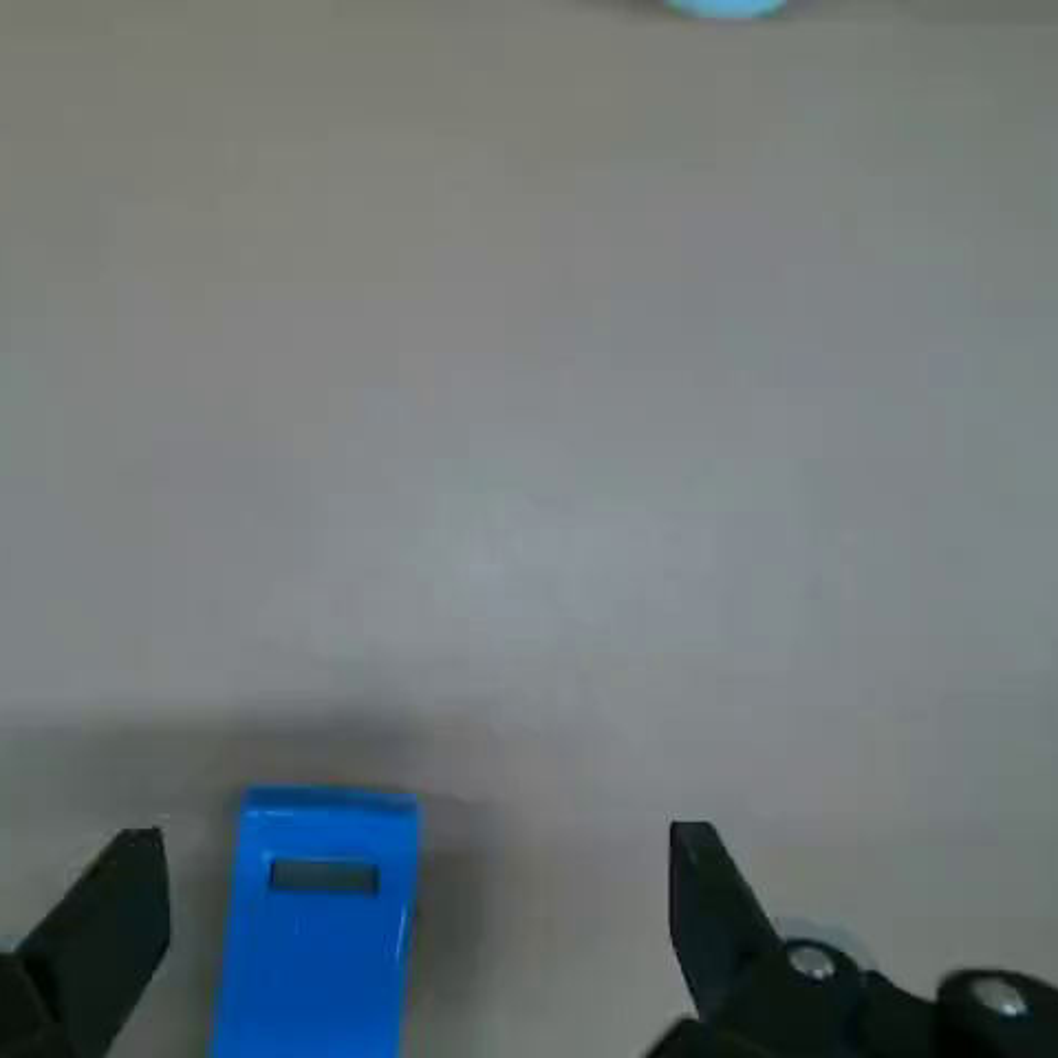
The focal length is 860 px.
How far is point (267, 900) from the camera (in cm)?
23.9
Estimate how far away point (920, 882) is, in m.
0.28
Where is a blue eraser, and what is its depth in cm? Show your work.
Pixel: (325, 858)
Endpoints: (229, 916), (408, 937)
Apparent size = √((408 - 229)² + (937 - 916)²) = 180 px
True size ≈ 5.1 cm
Distance = focal length × true size / apparent size = 860 × 5.1 / 180 = 24.4 cm
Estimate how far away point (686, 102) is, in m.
0.31
